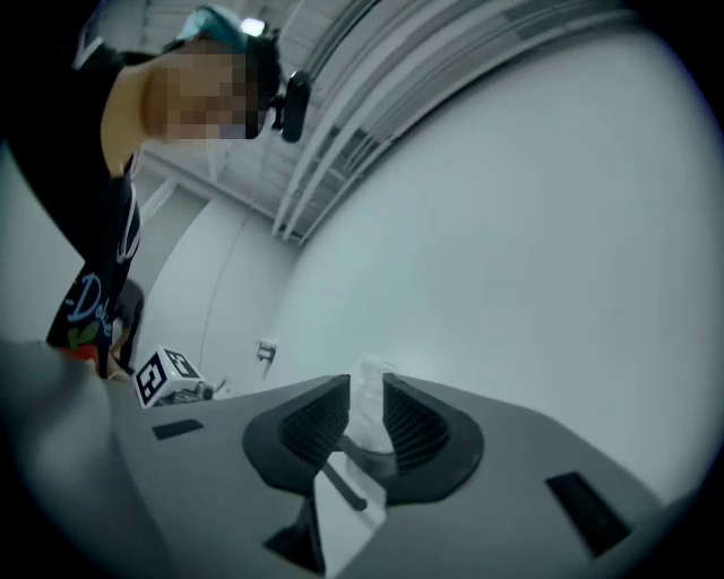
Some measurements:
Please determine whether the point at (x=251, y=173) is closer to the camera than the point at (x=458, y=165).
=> no
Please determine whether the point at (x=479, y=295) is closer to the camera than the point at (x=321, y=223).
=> yes
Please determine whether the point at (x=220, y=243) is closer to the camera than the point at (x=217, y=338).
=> no
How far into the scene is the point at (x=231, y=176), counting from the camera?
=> Estimated at 5.6 ft.
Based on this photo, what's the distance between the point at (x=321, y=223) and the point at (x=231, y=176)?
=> Straight line: 5.1 ft.
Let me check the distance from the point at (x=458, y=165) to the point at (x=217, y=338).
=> Around 7.7 ft.
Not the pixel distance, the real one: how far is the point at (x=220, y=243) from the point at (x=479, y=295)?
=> 8.5 ft
